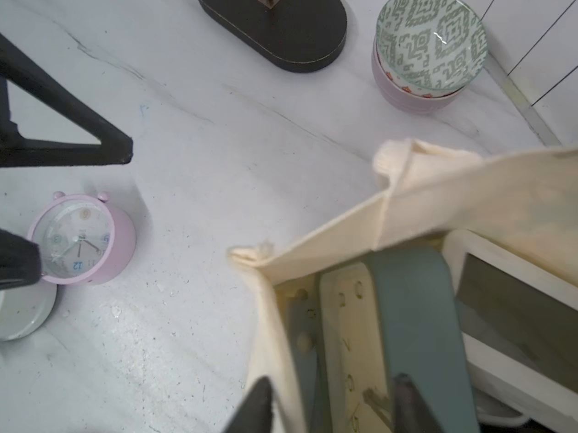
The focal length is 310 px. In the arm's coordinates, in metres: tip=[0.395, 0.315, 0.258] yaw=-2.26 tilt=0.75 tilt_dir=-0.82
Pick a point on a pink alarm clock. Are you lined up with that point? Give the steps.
Pink alarm clock: pixel (83, 234)
Spot straight below the gripper: (309, 333)
Offset right in the image ~ -0.227 m
Offset up in the image ~ 0.088 m
Image right, in the arm's axes = (cos(yaw), sin(yaw)) = (cos(-2.26), sin(-2.26)) = (-0.636, -0.772)
Image up, in the arm's axes = (-sin(yaw), cos(yaw)) = (0.772, -0.636)
Move = offset right * image right + offset up * image up = -0.227 * (-0.636, -0.772) + 0.088 * (0.772, -0.636) = (0.212, 0.119) m
New position = tip + move = (0.395, 0.315) + (0.212, 0.119) = (0.607, 0.434) m
Length of the move = sqrt(0.212**2 + 0.119**2) = 0.243 m
Lined up (within 0.02 m)? 0.243 >= 0.02, so no
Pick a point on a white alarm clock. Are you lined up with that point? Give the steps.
White alarm clock: pixel (25, 312)
Spot straight below the gripper: (309, 333)
Offset right in the image ~ -0.260 m
Offset up in the image ~ 0.017 m
Image right, in the arm's axes = (cos(yaw), sin(yaw)) = (cos(-2.26), sin(-2.26)) = (-0.636, -0.772)
Image up, in the arm's axes = (-sin(yaw), cos(yaw)) = (0.772, -0.636)
Move = offset right * image right + offset up * image up = -0.260 * (-0.636, -0.772) + 0.017 * (0.772, -0.636) = (0.178, 0.190) m
New position = tip + move = (0.395, 0.315) + (0.178, 0.190) = (0.573, 0.505) m
Length of the move = sqrt(0.178**2 + 0.190**2) = 0.260 m
Lined up (within 0.02 m)? 0.260 >= 0.02, so no
